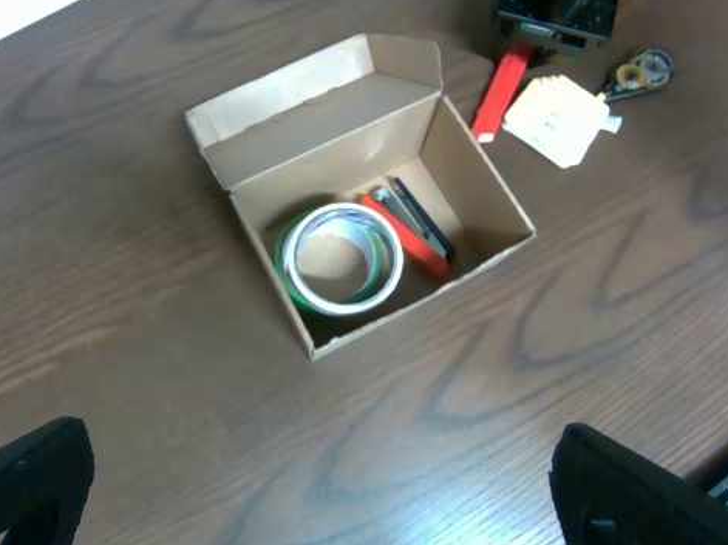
i need the depth for pixel [329, 39]
Answer in cm. A rough figure will do. Digits only.
54
Give me the depth of pixel [348, 377]. Answer in cm. A rough figure will do. Digits only.
45
What depth would a depth sensor at the camera report for pixel [220, 122], in cm? A rough figure will do. Digits only.
48
Estimate the distance that separates pixel [220, 122] and pixel [600, 255]. Answer in cm. A rough figure will do. Digits only.
39
